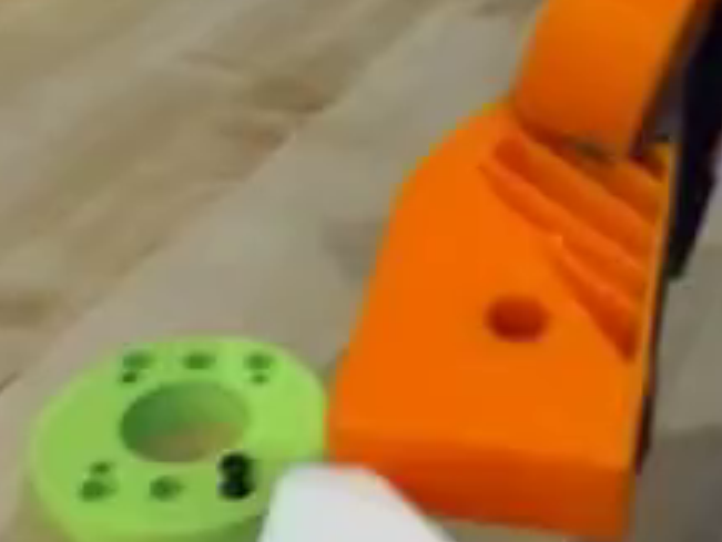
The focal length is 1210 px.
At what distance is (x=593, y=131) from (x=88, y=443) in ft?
0.809

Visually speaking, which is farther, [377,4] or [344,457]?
[377,4]

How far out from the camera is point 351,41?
2.112ft

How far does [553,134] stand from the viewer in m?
0.176

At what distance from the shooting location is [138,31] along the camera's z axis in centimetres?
65.2

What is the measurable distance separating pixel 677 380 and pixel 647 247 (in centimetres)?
27.2

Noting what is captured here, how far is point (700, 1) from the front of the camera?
171 millimetres

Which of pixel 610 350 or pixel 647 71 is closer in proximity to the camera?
pixel 610 350

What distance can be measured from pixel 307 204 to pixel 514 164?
0.347 metres

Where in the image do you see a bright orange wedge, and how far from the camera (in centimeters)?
(517, 320), 14.9 centimeters

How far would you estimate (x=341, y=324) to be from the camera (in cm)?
45.2

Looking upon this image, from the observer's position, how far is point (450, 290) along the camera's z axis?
14.9 cm

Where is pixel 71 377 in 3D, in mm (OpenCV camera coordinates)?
(-95, 36, 435)

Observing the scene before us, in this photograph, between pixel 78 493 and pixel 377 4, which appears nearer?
pixel 78 493

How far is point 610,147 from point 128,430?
0.252 m

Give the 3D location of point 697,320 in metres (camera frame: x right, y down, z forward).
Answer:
(0.126, 0.019, 0.445)

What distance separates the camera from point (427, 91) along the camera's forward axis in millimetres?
598

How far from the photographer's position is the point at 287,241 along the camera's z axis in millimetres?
498
